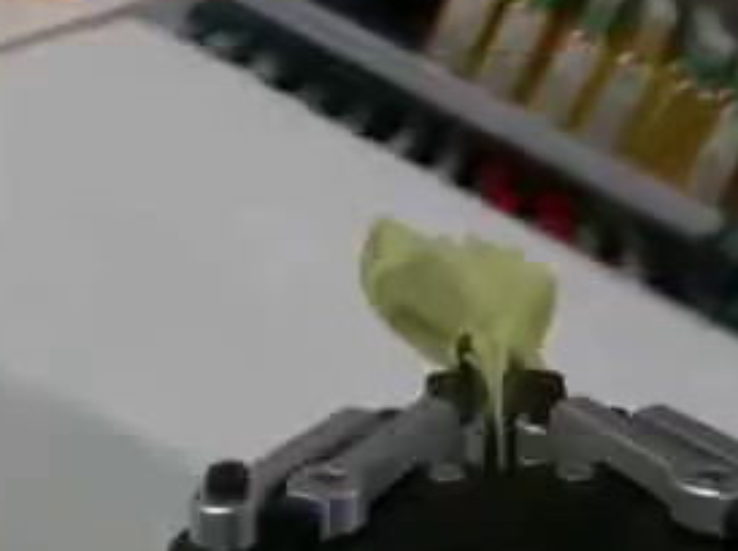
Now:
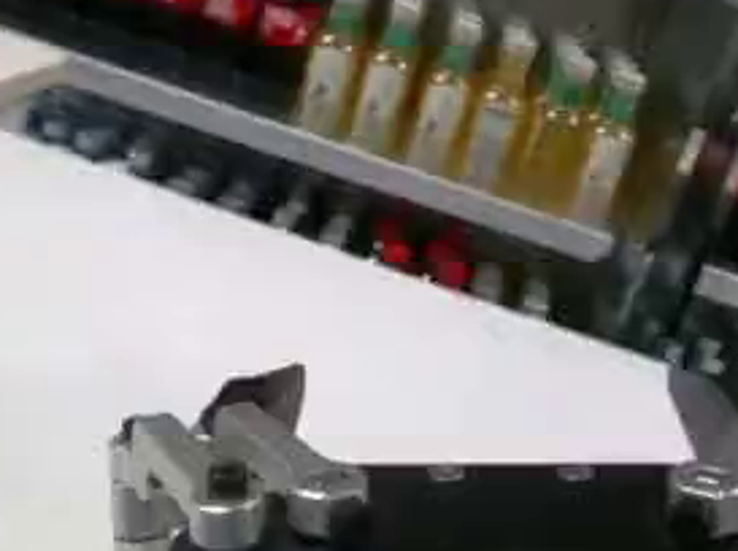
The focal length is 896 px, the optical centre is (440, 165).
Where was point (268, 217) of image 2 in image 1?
[385, 139]
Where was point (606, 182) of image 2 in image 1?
[725, 162]
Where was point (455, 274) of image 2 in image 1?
[559, 221]
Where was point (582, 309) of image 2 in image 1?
[677, 279]
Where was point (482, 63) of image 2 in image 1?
[621, 24]
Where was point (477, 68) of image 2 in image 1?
[614, 29]
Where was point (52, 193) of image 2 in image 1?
[230, 112]
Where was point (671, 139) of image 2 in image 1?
out of view
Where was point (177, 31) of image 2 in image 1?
out of view
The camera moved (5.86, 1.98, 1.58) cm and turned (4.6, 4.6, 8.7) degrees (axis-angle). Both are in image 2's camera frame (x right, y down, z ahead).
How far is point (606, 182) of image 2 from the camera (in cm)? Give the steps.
In image 1: (725, 162)
Lens distortion: small
Without the rotation = (725, 162) rotated by (-4.6, -4.6, -8.7) degrees = (650, 196)
Parallax in x = 650 - 606 = 44 px
Pixels from centre = 650 - 440 = 210 px
Depth = (focal length · move right - pixels from centre · move ahead) / parallax = (896 · 5.86 - 210 · 1.58) / 44 = (5250.56 - 331.8) / 44 = 4918.76 / 44 = 111.8 cm
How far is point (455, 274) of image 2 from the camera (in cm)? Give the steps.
In image 1: (559, 221)
Lens distortion: small
Without the rotation = (559, 221) rotated by (-4.6, -4.6, -8.7) degrees = (500, 280)
Parallax in x = 500 - 455 = 45 px
Pixels from centre = 500 - 440 = 60 px
Depth = (focal length · move right - pixels from centre · move ahead) / parallax = (896 · 5.86 - 60 · 1.58) / 45 = (5250.56 - 94.8) / 45 = 5155.76 / 45 = 114.6 cm
